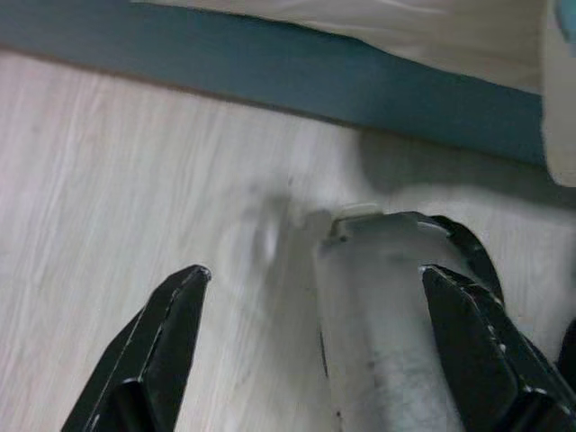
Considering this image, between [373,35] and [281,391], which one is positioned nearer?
[373,35]

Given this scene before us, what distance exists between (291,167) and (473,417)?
400 mm

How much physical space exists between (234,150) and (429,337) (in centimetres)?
39.1

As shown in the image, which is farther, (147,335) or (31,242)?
(31,242)

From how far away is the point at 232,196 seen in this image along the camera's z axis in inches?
18.47

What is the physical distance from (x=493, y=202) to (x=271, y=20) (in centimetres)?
35.2

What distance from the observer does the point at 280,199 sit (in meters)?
0.465

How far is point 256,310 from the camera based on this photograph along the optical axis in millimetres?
465

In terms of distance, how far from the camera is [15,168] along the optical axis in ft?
1.575

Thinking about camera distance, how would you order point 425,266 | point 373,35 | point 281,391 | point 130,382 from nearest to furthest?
point 130,382 → point 425,266 → point 373,35 → point 281,391

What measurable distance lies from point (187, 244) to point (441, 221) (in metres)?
0.344

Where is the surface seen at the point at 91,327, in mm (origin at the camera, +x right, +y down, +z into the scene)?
(-255, 146, 472)

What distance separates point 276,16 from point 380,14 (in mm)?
71

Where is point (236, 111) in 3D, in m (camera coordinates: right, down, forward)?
(-0.067, -0.131, 0.468)

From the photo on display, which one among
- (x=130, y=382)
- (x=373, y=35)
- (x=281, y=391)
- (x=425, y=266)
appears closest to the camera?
(x=130, y=382)

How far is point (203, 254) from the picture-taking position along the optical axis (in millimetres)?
469

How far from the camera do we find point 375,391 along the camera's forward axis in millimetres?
111

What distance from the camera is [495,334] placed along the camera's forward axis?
76mm

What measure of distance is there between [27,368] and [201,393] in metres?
0.232

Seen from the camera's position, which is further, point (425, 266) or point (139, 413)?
point (425, 266)

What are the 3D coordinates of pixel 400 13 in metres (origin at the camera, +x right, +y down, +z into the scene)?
(0.066, -0.119, 0.217)

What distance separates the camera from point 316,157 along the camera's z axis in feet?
1.520

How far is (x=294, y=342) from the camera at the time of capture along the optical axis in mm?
463
